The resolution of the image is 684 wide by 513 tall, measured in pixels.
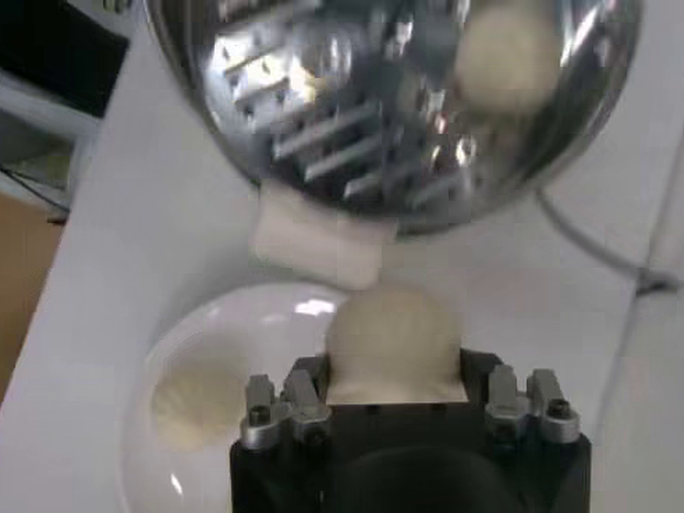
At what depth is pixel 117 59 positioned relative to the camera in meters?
0.96

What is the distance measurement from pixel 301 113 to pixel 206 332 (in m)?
0.24

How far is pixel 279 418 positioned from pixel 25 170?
1.15m

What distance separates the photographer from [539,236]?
48.7 centimetres

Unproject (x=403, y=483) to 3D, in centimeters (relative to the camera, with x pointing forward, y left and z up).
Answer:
(12.6, -1.7, -6.4)

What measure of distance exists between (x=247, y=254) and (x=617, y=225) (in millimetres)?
408

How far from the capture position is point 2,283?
1.24m

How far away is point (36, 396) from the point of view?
1.557 feet

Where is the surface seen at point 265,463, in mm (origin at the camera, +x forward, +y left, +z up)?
(140, 23, -63)

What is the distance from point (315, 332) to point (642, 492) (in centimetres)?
40.3

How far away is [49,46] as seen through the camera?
0.85 m

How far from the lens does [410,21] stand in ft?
1.08

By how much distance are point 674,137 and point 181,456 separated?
63.6 cm

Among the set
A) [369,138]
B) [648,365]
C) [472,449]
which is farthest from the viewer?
[648,365]

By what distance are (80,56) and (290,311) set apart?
74.6cm

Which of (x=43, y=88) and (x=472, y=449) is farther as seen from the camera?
(x=43, y=88)

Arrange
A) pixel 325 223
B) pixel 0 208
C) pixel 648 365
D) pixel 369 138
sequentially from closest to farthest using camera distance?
1. pixel 325 223
2. pixel 369 138
3. pixel 648 365
4. pixel 0 208

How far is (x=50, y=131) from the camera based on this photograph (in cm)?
102.8

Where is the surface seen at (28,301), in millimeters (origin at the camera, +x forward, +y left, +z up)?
(1235, 793, -116)

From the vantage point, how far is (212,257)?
48.2 cm

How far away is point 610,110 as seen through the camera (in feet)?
0.85

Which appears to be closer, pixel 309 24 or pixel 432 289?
pixel 309 24

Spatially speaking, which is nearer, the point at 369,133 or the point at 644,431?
the point at 369,133
